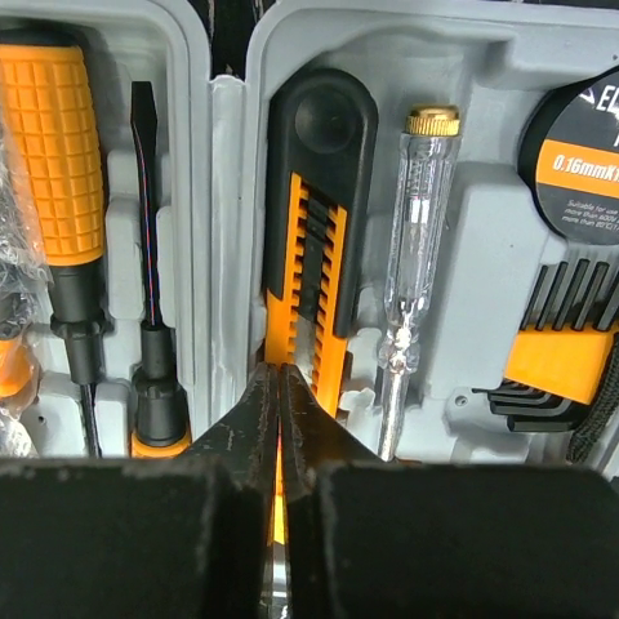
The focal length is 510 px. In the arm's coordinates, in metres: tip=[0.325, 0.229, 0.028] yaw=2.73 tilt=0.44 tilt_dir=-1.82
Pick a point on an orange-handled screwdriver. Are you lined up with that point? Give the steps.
Orange-handled screwdriver: pixel (44, 96)
Spot straight below the gripper: (284, 353)
Gap right in the image ≈ -0.054 m
Gap up in the image ≈ 0.078 m
Image right, in the arm's axes = (cos(yaw), sin(yaw)) = (cos(2.73), sin(2.73)) = (-0.916, 0.400)
Image up, in the arm's axes = (-sin(yaw), cos(yaw)) = (-0.400, -0.916)
Move = gap right × image right + gap up × image up = -0.054 × (-0.916, 0.400) + 0.078 × (-0.400, -0.916) = (0.018, -0.093) m
New position = tip + move = (0.325, 0.229) + (0.018, -0.093) = (0.343, 0.136) m
Distance to move = √(0.018² + (-0.093)²) = 0.095 m
Lined up (within 0.02 m)? 0.095 ≥ 0.02, so no
